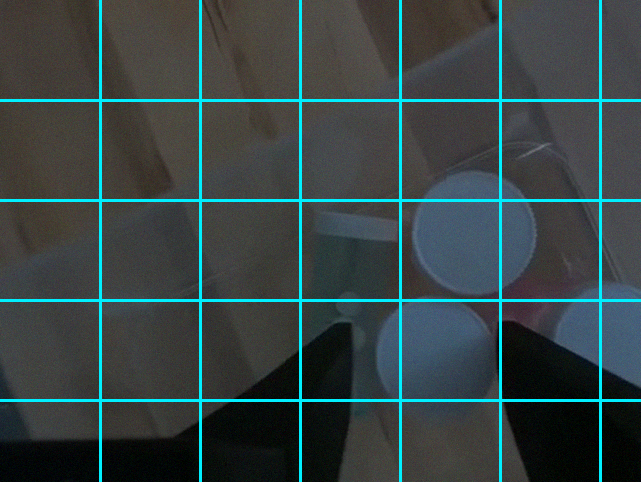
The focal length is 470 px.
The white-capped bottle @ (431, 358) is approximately 2.5 cm in width.
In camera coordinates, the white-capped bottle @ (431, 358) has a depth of 9.9 cm.
